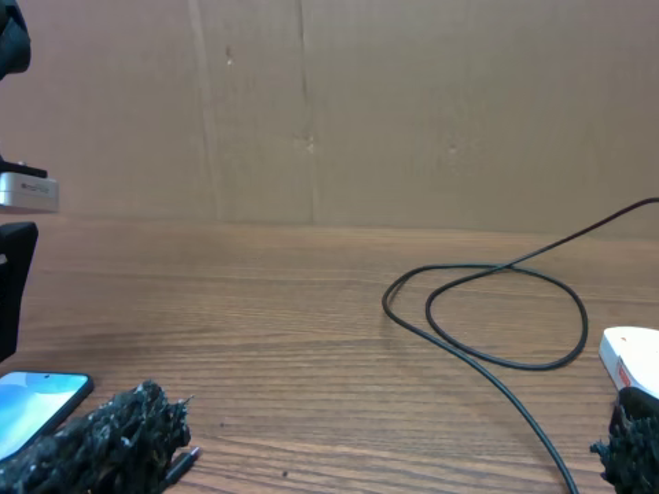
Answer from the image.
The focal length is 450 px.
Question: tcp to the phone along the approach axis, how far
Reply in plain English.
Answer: 6.8 in from the fingertips.

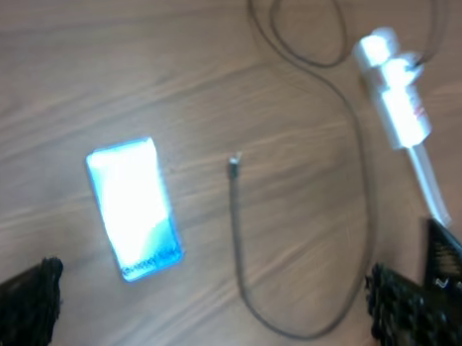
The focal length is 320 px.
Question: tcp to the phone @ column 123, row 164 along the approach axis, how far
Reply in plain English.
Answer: 11.1 in from the fingertips.

